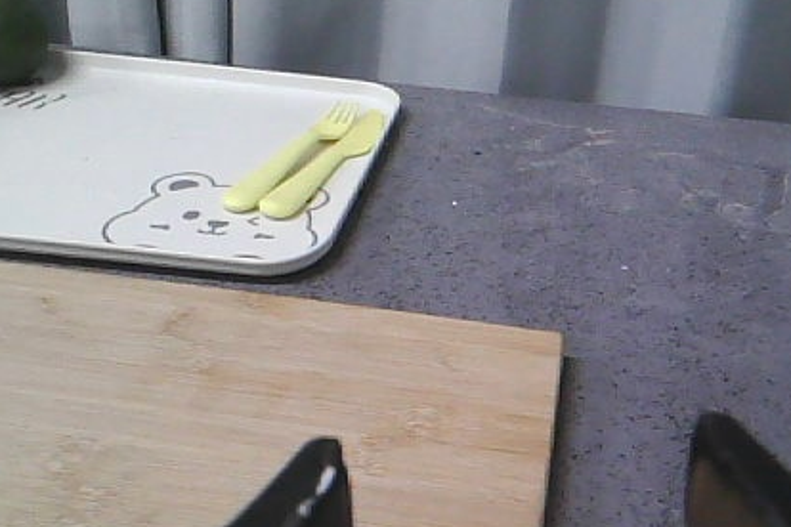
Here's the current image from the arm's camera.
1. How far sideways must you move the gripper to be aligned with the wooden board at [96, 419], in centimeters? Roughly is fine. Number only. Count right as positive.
-16
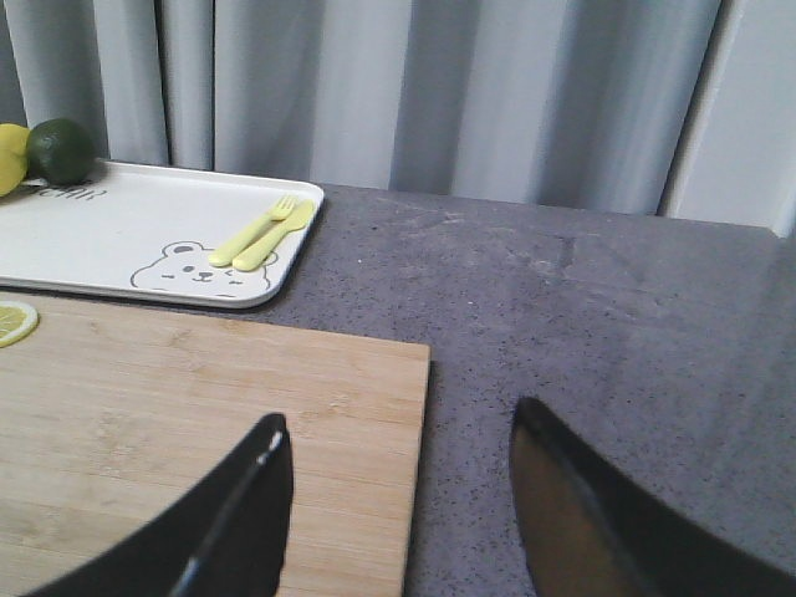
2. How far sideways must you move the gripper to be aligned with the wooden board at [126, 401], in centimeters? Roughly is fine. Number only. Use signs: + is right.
-16
